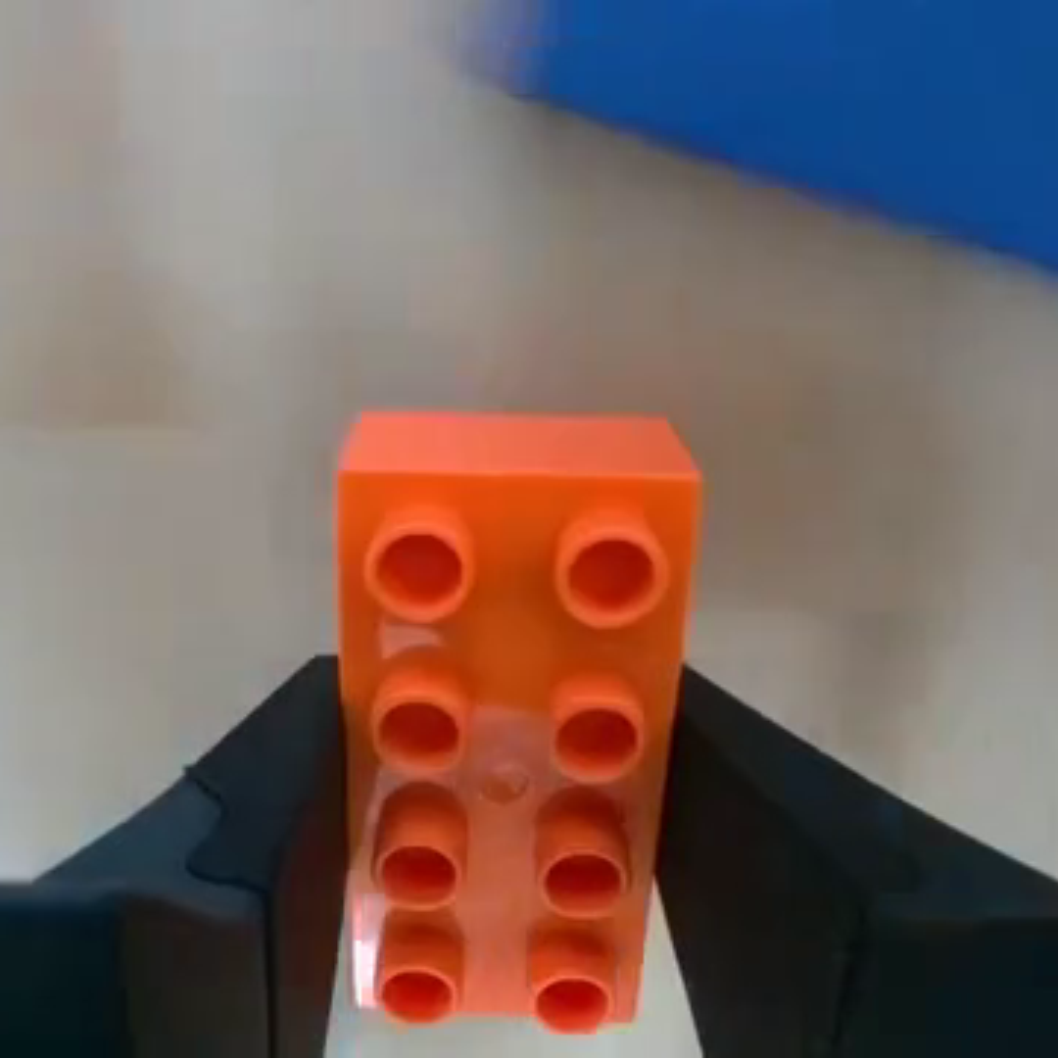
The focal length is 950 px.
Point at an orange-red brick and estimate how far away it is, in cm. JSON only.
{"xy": [518, 706], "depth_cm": 8.9}
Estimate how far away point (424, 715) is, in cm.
8.9
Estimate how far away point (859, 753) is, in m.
0.141
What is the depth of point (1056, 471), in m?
0.127
